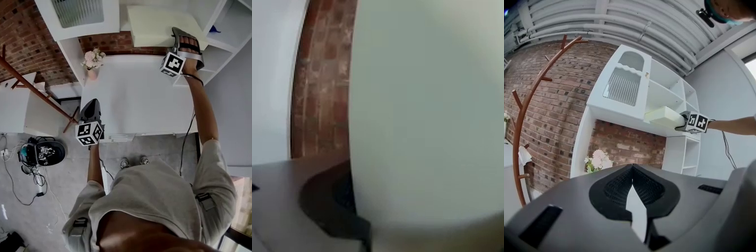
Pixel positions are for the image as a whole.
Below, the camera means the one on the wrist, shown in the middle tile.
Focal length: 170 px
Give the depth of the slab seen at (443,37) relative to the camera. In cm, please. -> 4.7
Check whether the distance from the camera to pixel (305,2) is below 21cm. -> No.
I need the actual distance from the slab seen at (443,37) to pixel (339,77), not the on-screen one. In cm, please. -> 54.3
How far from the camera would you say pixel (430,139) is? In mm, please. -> 59
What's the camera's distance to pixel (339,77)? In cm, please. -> 55.6
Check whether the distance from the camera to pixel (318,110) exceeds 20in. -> Yes.
